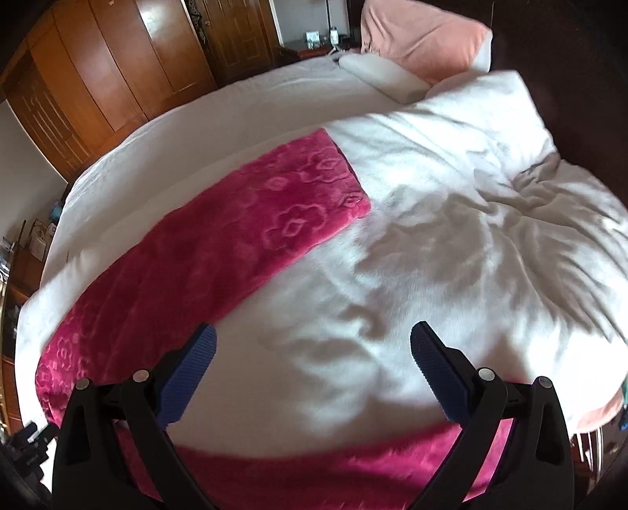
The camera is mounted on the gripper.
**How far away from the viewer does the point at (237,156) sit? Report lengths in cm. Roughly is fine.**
roughly 38cm

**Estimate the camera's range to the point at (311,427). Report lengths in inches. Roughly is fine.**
roughly 9in

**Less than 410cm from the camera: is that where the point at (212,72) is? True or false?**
true

